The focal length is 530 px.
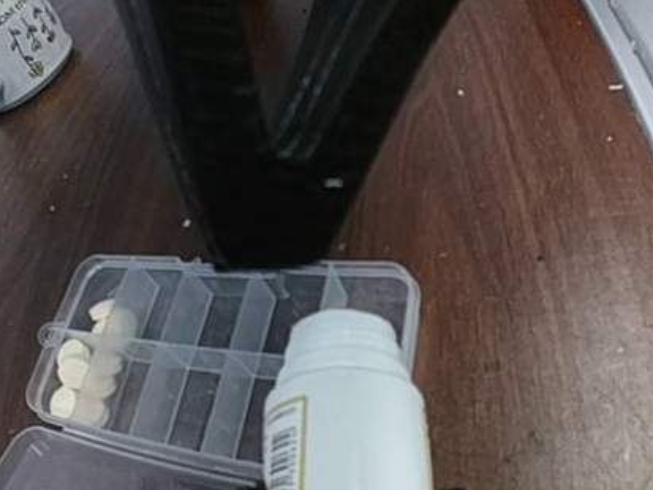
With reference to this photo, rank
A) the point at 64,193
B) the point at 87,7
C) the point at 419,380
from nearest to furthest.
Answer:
the point at 419,380
the point at 64,193
the point at 87,7

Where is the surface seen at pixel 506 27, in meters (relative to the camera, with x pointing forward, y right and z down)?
(0.237, 0.088, -0.107)

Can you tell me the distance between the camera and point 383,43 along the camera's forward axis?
64mm

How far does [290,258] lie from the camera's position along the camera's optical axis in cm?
7.1

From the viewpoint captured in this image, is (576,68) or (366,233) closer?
(366,233)

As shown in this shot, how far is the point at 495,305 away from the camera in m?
0.157

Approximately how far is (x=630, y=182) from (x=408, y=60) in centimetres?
14.2

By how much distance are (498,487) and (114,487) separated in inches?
4.68

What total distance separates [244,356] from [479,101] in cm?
13.9

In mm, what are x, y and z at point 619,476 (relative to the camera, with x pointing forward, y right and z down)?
(118, 77, 62)

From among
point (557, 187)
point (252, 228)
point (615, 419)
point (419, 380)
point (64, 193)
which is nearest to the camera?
point (252, 228)

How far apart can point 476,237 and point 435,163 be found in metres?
0.038

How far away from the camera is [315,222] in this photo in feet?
0.230

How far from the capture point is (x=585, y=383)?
0.443 feet

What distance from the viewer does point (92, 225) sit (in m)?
0.231

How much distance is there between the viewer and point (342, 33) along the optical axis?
0.068 metres

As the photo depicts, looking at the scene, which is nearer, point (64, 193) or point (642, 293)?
point (642, 293)

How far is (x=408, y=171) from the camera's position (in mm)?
198

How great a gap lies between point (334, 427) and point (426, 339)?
2.95 inches

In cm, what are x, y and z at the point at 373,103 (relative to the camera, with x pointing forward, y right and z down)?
(6.7, 0.6, -1.8)

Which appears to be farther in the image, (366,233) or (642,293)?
(366,233)

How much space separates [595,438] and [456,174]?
106mm

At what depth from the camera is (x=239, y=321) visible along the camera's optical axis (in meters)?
0.177
